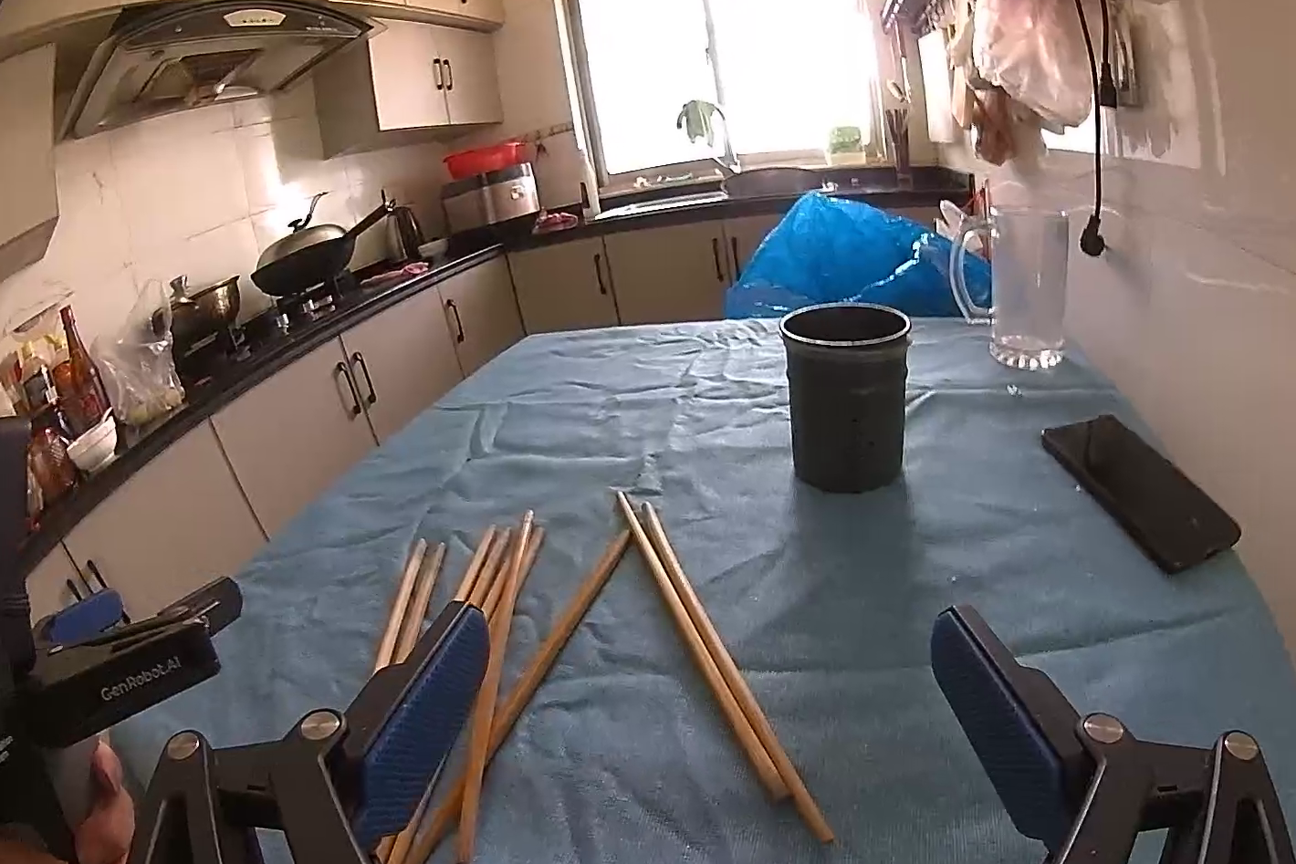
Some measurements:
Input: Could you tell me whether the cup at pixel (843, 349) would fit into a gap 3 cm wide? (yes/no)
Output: No.
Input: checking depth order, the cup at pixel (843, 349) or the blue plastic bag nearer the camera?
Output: cup
